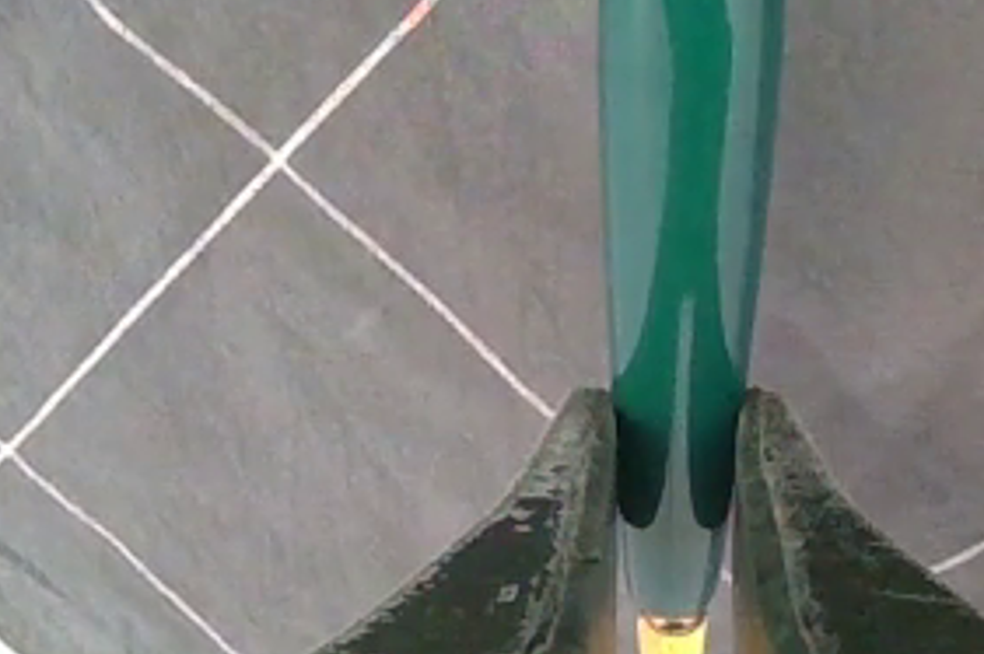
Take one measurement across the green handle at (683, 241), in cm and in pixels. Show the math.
Physical size ≈ 1.4 cm
Endpoints: (607, 241), (761, 241)
Size in the image = 761 − 607 = 154 px
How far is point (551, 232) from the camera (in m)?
0.167
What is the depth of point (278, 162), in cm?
17.3
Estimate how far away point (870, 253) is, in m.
0.156
